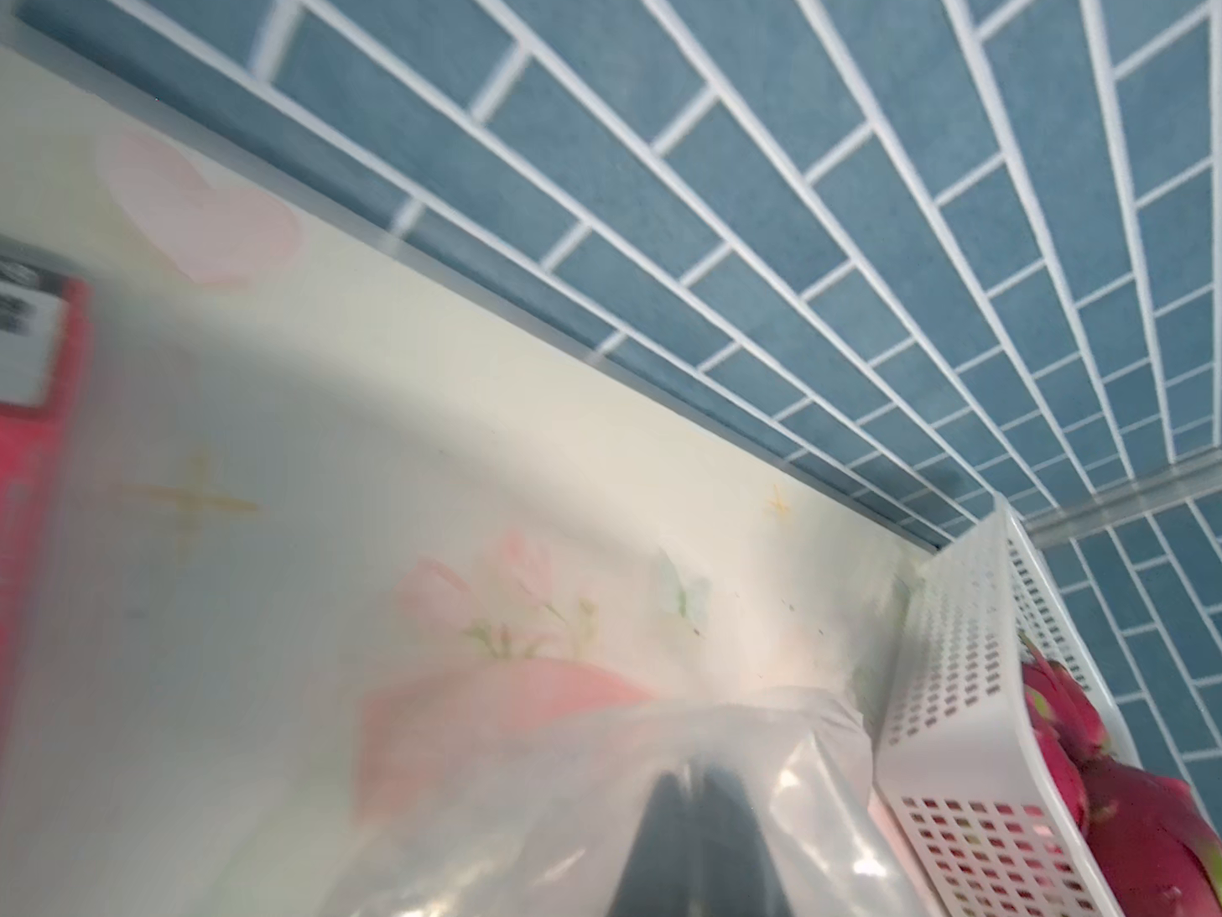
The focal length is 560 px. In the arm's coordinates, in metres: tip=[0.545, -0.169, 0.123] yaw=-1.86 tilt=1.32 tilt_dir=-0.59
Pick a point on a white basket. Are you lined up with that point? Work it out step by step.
White basket: pixel (961, 774)
Spot straight below the gripper: (383, 856)
Offset right in the picture ~ 0.260 m
Offset up in the picture ~ 0.053 m
Picture right, in the arm's axes = (cos(yaw), sin(yaw)) = (cos(-1.86), sin(-1.86)) = (-0.285, -0.958)
Picture up, in the arm's axes = (-sin(yaw), cos(yaw)) = (0.958, -0.285)
Move = offset right * picture right + offset up * picture up = 0.260 * (-0.285, -0.958) + 0.053 * (0.958, -0.285) = (-0.023, -0.264) m
New position = tip + move = (0.545, -0.169) + (-0.023, -0.264) = (0.522, -0.433) m
Length of the move = sqrt((-0.023)**2 + (-0.264)**2) = 0.265 m
Lined up (within 0.02 m)? 0.265 >= 0.02, so no
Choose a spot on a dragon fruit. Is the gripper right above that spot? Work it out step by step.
Dragon fruit: pixel (1157, 848)
Spot straight below the gripper: (383, 856)
Offset right in the picture ~ 0.370 m
Offset up in the picture ~ 0.028 m
Picture right, in the arm's axes = (cos(yaw), sin(yaw)) = (cos(-1.86), sin(-1.86)) = (-0.285, -0.958)
Picture up, in the arm's axes = (-sin(yaw), cos(yaw)) = (0.958, -0.285)
Move = offset right * picture right + offset up * picture up = 0.370 * (-0.285, -0.958) + 0.028 * (0.958, -0.285) = (-0.079, -0.362) m
New position = tip + move = (0.545, -0.169) + (-0.079, -0.362) = (0.466, -0.531) m
Length of the move = sqrt((-0.079)**2 + (-0.362)**2) = 0.371 m
Lined up (within 0.02 m)? 0.371 >= 0.02, so no
